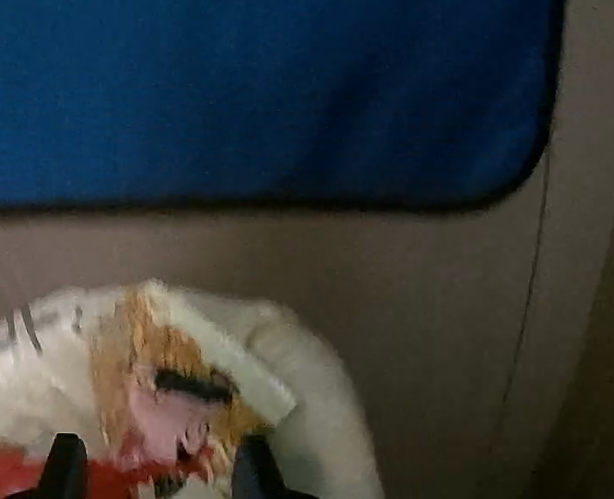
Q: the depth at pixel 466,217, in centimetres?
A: 25.8 cm
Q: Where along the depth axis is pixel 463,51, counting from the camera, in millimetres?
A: 205 mm
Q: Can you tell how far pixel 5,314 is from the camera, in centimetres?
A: 28.4 cm
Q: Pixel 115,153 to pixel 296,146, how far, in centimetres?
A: 8.1 cm
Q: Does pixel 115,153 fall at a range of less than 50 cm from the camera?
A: yes
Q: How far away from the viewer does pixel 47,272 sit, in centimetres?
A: 26.8 cm
